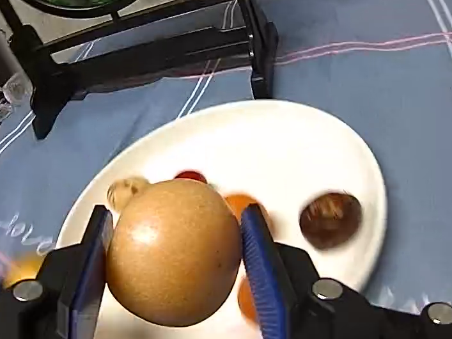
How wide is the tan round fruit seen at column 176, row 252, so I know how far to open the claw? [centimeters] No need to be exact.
4
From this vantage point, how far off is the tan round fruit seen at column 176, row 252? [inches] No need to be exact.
4
